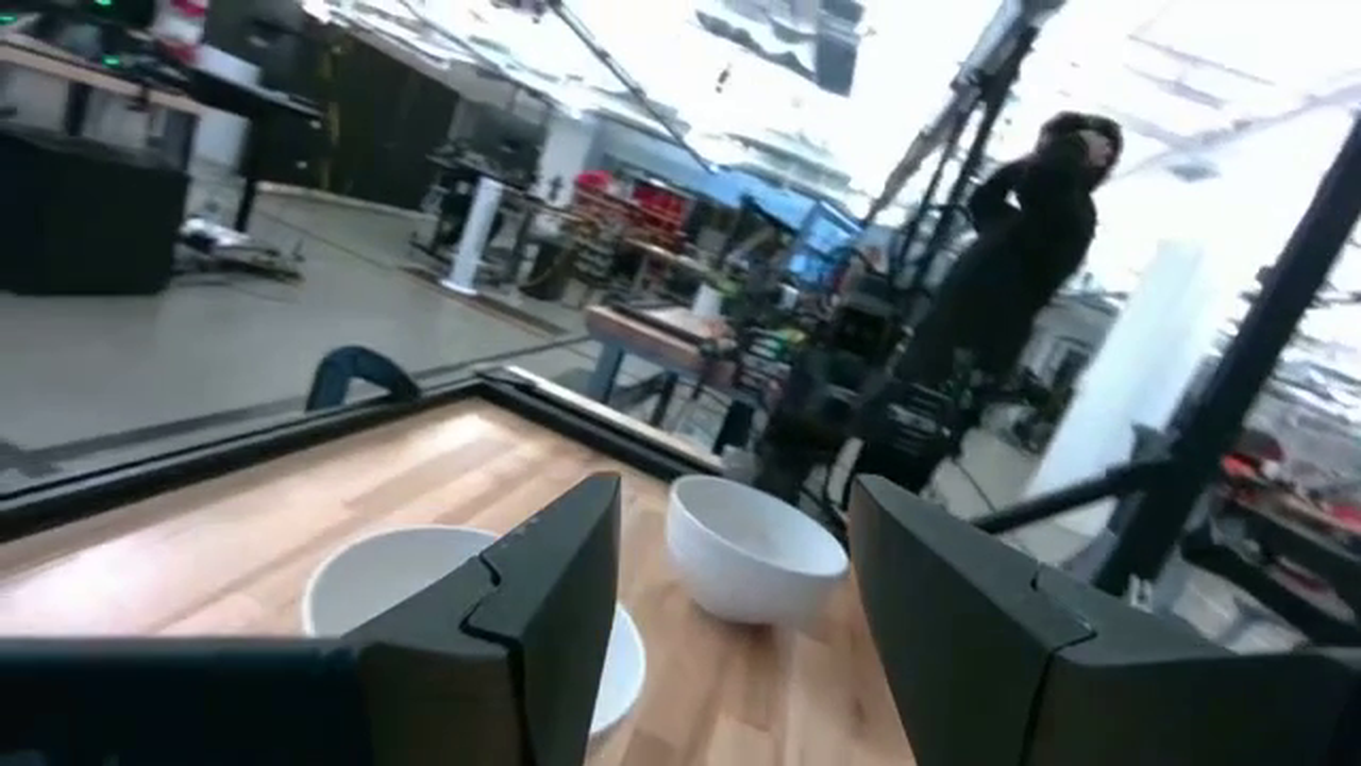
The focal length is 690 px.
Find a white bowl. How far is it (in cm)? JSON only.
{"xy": [758, 560], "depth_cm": 47.4}
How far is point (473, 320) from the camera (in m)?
4.78
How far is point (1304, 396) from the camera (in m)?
3.84
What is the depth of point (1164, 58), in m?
3.71
